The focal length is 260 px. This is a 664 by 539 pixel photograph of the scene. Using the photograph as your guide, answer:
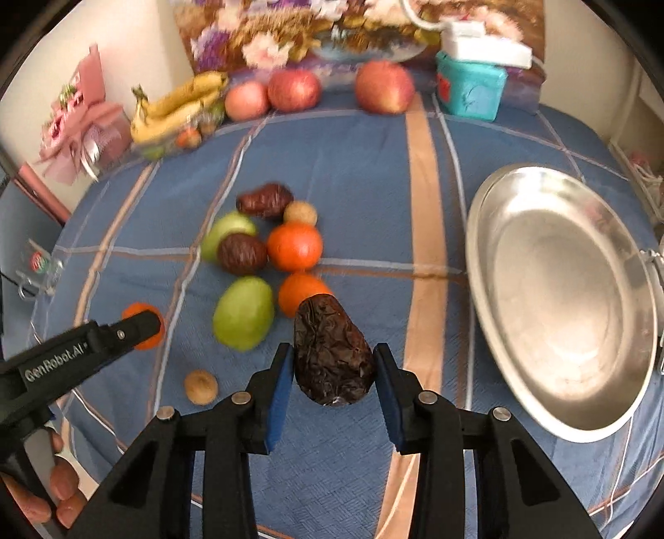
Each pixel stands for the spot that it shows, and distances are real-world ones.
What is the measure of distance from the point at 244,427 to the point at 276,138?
306 mm

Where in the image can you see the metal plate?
(560,299)

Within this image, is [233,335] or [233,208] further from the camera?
[233,208]

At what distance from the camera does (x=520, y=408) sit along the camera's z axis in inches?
4.61

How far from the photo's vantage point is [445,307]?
157 mm

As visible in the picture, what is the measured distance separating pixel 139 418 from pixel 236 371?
12.0cm

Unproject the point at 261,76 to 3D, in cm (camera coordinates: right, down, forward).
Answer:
(-11.4, -34.2, 30.3)

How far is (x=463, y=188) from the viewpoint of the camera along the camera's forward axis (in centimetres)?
18.9

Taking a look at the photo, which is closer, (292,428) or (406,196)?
(292,428)

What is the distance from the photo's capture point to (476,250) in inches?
5.38

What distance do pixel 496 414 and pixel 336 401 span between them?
0.068 meters

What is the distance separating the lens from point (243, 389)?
0.516 ft

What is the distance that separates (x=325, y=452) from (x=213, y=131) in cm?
43.9

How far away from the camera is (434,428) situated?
60mm

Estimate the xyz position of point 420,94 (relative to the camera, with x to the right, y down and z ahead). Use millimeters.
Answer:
(133, -285, 285)

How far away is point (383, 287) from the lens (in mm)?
171

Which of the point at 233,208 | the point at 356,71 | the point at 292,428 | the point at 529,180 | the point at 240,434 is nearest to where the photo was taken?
the point at 240,434

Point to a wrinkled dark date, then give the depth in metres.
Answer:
(332, 353), 0.108 metres

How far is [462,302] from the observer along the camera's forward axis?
6.13 inches
